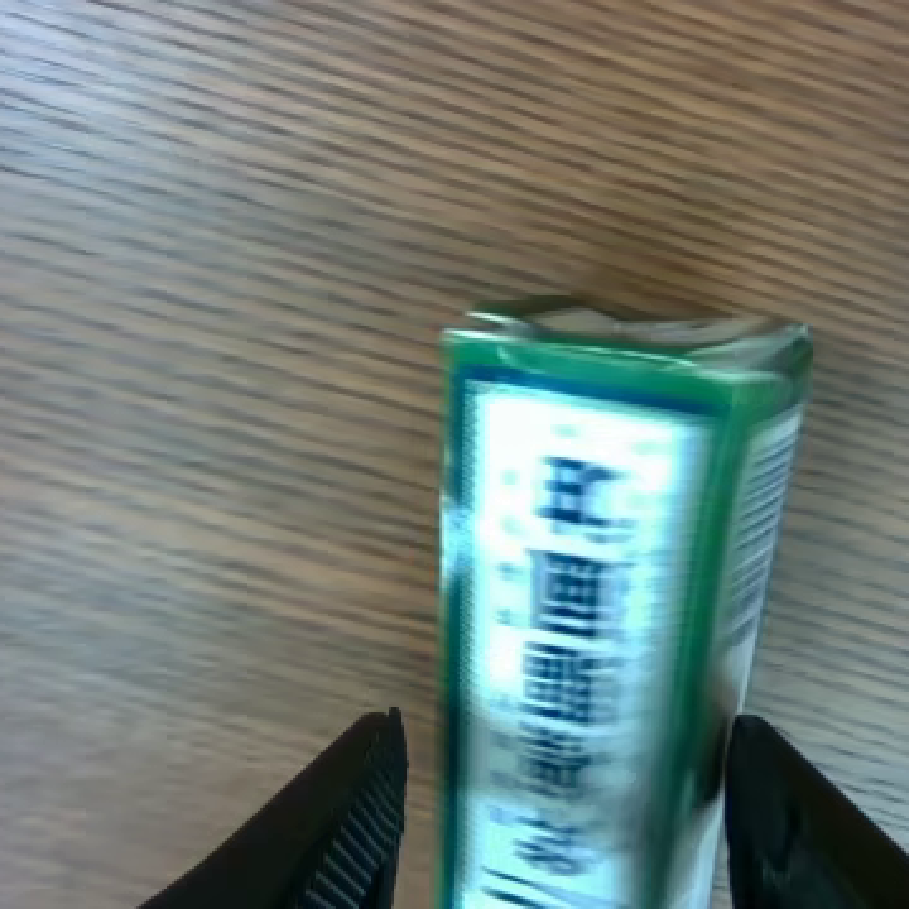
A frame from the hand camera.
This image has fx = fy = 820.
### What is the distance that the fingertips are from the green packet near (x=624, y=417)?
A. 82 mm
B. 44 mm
B. 44 mm

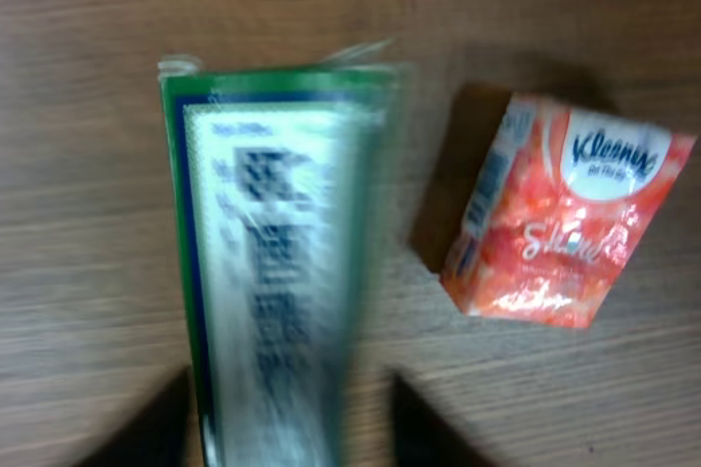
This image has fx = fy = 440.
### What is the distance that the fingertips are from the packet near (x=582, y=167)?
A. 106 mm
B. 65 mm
A. 106 mm

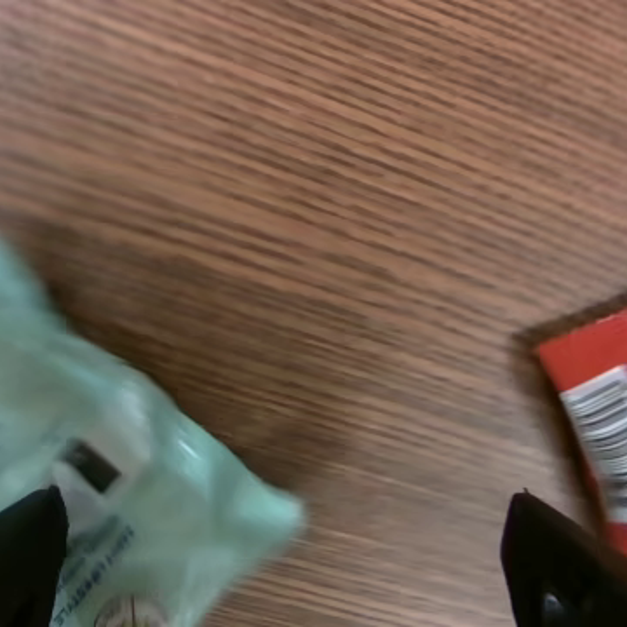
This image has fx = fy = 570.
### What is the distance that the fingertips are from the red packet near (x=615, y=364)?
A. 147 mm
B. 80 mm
B. 80 mm

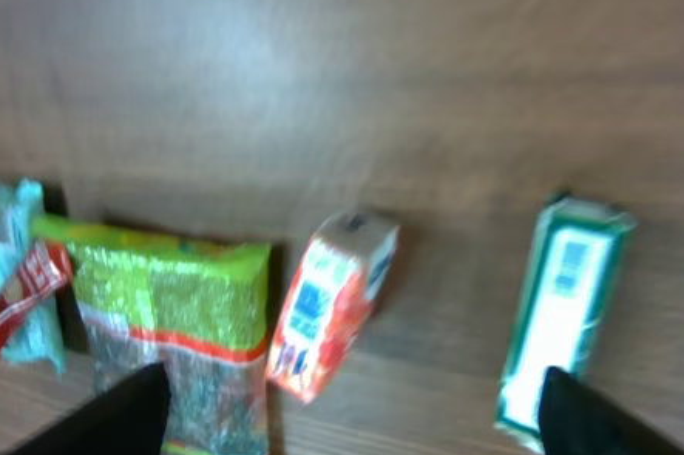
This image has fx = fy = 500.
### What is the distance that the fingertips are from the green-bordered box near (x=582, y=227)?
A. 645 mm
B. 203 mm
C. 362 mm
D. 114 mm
D. 114 mm

